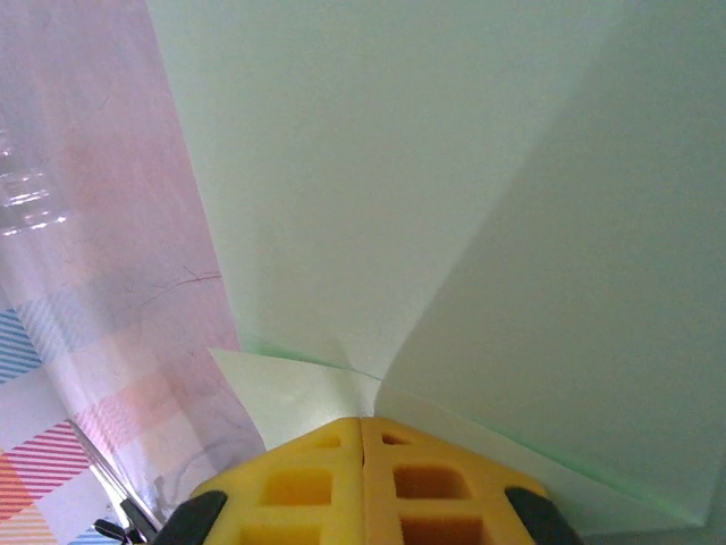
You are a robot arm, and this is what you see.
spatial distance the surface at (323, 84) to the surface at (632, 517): 73 millimetres
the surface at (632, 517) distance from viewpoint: 58 millimetres
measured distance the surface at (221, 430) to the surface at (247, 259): 90 millimetres
